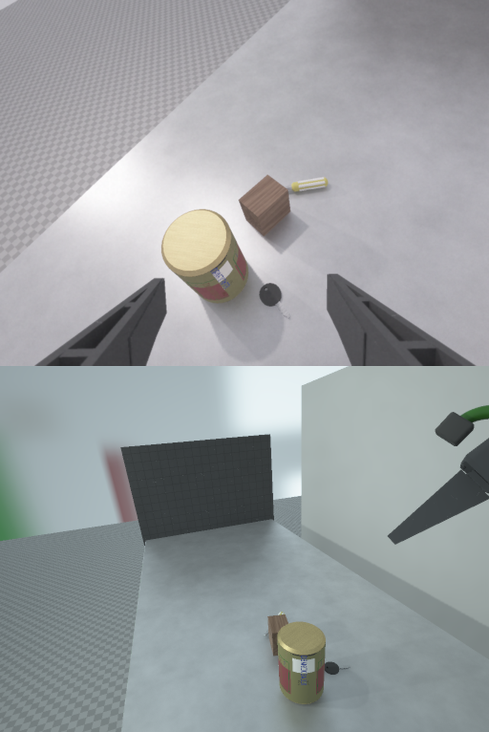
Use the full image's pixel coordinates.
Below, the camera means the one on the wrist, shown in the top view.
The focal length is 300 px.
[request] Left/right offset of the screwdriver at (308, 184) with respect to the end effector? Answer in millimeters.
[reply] Right 92 mm
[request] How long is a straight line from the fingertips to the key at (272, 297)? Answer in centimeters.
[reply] 26.7 cm
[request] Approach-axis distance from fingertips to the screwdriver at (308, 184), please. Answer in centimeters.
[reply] 32.0 cm
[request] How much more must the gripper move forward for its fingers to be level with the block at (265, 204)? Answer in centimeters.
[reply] 26.1 cm
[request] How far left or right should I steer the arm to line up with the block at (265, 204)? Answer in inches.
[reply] Right 1.1 in
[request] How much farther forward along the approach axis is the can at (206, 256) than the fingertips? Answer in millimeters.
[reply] 173 mm
